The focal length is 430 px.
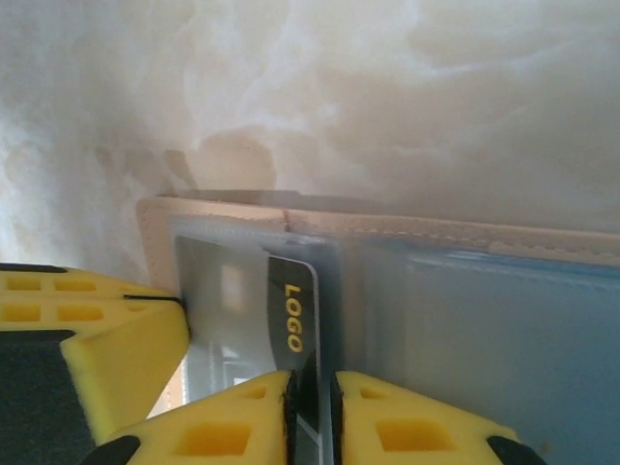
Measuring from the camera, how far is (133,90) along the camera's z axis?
0.121 metres

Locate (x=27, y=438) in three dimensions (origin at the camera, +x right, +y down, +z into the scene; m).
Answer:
(-0.058, 0.042, 0.086)

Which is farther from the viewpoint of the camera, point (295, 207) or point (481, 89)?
point (295, 207)

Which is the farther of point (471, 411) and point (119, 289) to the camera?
point (119, 289)

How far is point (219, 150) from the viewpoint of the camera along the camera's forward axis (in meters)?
0.107

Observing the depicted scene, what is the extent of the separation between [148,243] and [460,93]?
10.3 cm

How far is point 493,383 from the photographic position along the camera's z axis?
0.075 meters

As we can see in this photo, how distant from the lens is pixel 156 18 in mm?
109

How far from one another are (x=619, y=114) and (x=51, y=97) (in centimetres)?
16.4

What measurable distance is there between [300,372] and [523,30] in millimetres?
80

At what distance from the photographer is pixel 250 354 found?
0.360 feet

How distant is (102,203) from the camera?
0.144 metres

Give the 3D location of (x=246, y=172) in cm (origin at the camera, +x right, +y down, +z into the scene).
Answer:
(-1.5, -1.5, 10.3)

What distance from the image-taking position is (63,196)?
0.524ft

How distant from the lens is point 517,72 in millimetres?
66

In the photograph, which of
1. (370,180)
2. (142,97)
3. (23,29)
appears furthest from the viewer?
(23,29)

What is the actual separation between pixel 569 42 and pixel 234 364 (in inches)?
4.02

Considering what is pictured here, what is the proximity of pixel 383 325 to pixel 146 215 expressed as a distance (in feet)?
0.274

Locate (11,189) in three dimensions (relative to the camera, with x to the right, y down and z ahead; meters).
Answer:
(-0.131, -0.019, 0.185)

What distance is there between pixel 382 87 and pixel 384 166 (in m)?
0.015

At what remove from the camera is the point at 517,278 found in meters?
0.069

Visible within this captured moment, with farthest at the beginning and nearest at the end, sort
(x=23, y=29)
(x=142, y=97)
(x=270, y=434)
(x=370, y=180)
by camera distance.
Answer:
(x=23, y=29) → (x=142, y=97) → (x=370, y=180) → (x=270, y=434)

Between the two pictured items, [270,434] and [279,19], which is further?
[279,19]
